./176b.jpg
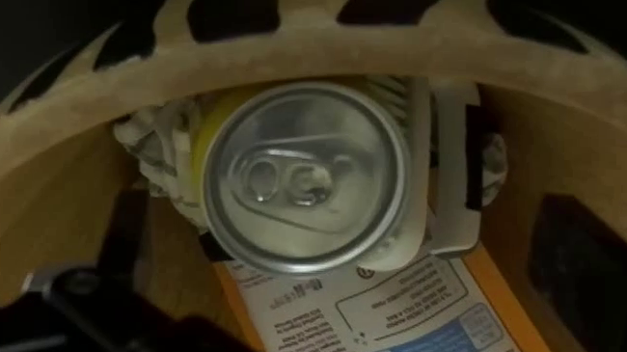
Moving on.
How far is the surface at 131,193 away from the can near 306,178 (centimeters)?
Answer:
5.1cm.
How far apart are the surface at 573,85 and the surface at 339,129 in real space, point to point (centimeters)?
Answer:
5.4cm.
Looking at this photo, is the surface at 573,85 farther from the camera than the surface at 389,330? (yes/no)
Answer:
No.
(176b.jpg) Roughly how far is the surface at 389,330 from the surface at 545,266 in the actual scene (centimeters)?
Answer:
16.4cm.
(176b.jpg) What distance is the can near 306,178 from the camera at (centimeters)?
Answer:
18.3cm.
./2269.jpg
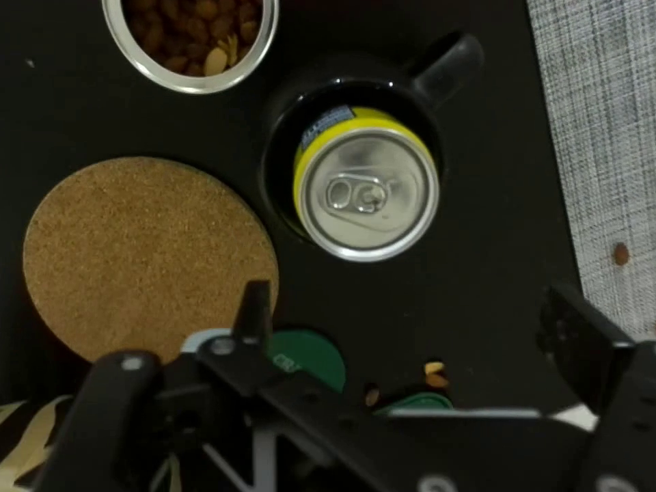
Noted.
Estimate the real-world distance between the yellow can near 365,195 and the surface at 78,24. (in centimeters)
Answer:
22.0cm.
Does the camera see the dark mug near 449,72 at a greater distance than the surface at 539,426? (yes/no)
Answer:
Yes.
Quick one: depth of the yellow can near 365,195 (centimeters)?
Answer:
21.1cm.
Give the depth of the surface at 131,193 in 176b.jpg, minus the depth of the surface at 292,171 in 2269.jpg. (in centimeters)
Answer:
-8.5cm.
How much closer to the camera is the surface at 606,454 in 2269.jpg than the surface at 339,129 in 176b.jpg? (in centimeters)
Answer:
10.4cm.
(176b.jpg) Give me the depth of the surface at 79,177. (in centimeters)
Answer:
31.9cm.
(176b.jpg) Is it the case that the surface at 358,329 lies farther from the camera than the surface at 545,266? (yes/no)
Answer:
Yes.
